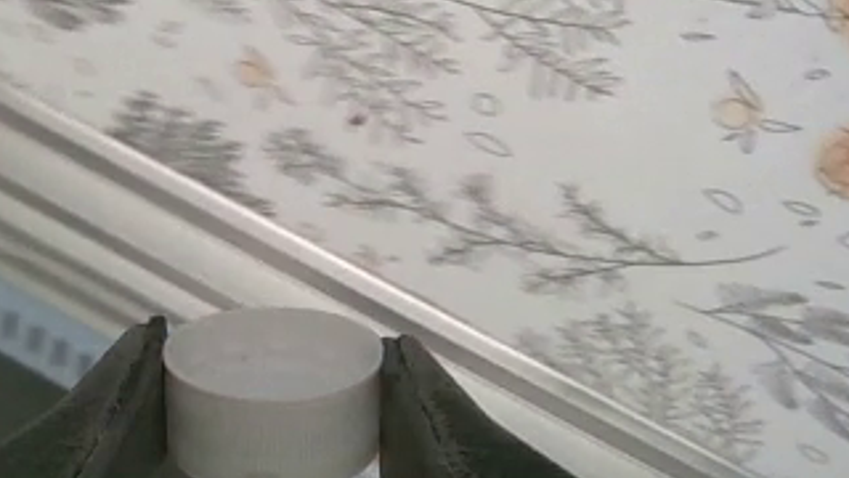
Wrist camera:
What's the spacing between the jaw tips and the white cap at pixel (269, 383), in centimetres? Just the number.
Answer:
1.1
